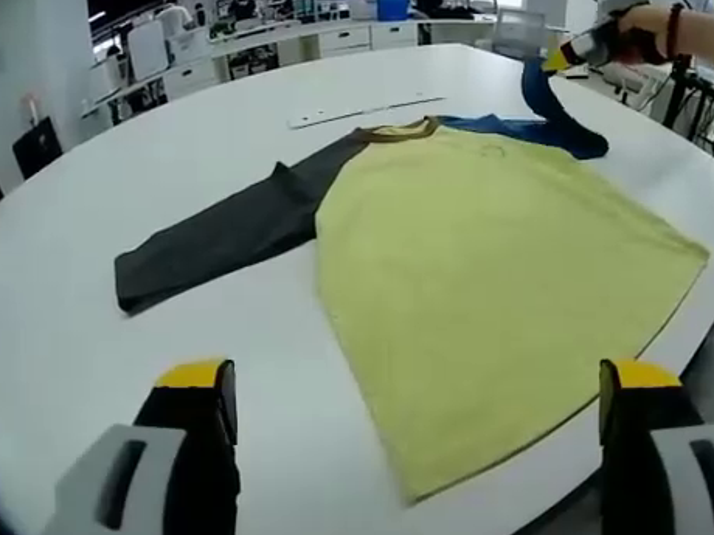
Which has more distance from the camera: pixel (530, 334) or pixel (264, 242)?
pixel (264, 242)
What's the camera depth reading for pixel (413, 65)? In mm, please. A rough figure will do.
about 757 mm
What's the distance from my viewpoint to pixel (246, 25)? In mm, please. A rough figure will do.
about 4077 mm
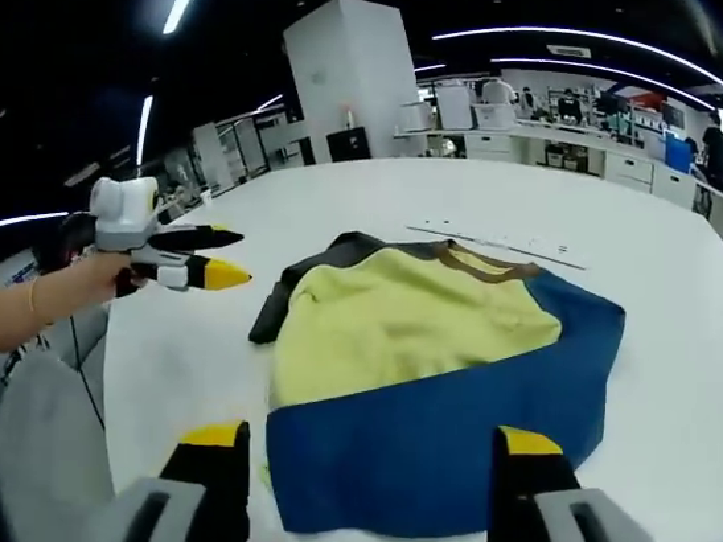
Which has more distance from the camera: pixel (407, 177) or pixel (212, 156)?
pixel (212, 156)
What's the camera depth reading for pixel (497, 187)? In mm, please. A rough figure will do.
about 601 mm
What's the distance from my viewpoint to pixel (423, 348)? In mm, please. A rough figure will do.
about 193 mm
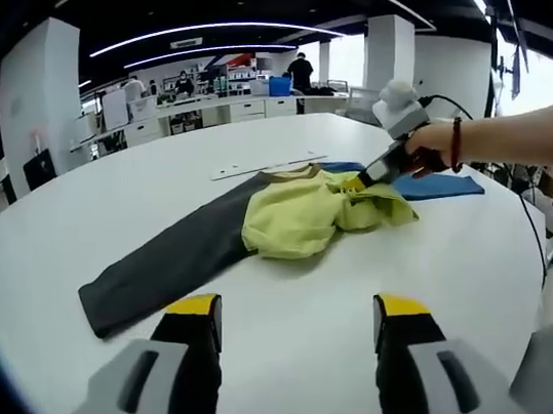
Which has more distance from the camera: pixel (361, 35) or pixel (311, 139)?
pixel (361, 35)
What's the camera depth reading for pixel (294, 23)? In mm, please. A rough figure will do.
about 4116 mm
What's the distance from my viewpoint to pixel (244, 104)? In mm, please. A rough figure will do.
about 2160 mm
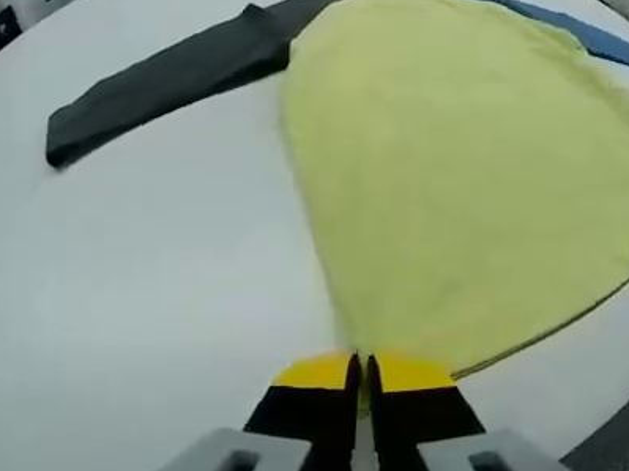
Which has more distance from the camera: pixel (390, 271) or pixel (292, 59)?
pixel (292, 59)
What's the camera depth reading for pixel (182, 289)? In mm, please. A rough figure will do.
about 154 mm
What's the distance from my viewpoint to pixel (342, 345)? In mm, please. A rough figure will do.
about 135 mm
